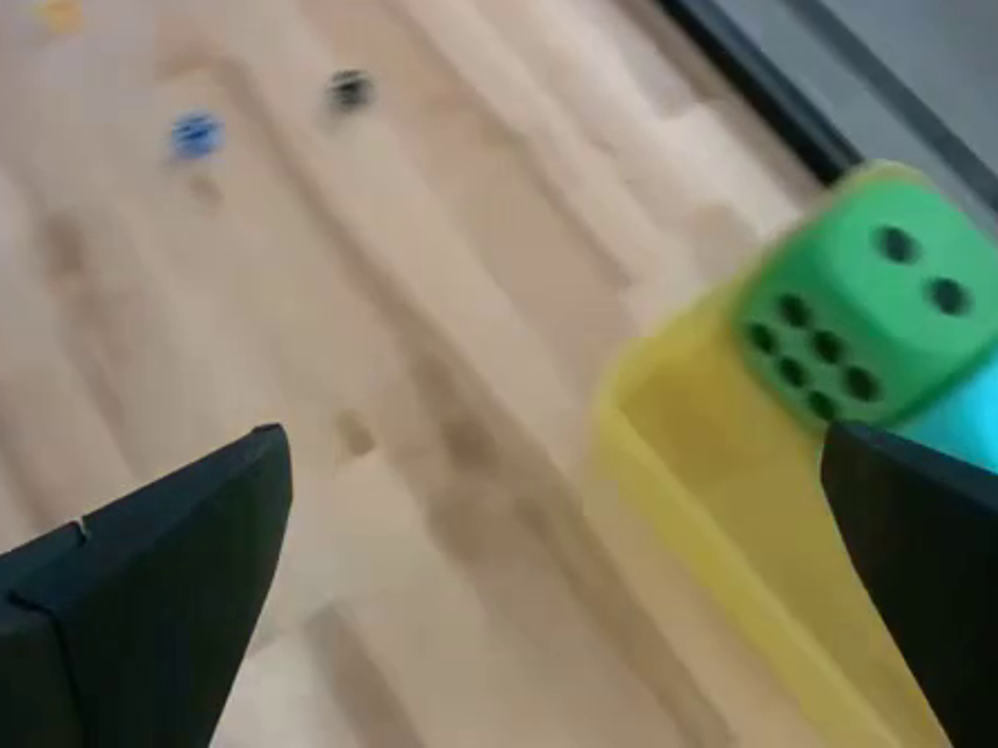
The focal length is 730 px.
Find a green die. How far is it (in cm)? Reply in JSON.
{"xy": [880, 302], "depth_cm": 27.2}
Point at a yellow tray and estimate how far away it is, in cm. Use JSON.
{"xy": [706, 456], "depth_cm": 32.6}
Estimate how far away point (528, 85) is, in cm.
39.4
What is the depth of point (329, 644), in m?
0.28
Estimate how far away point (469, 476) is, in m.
0.31
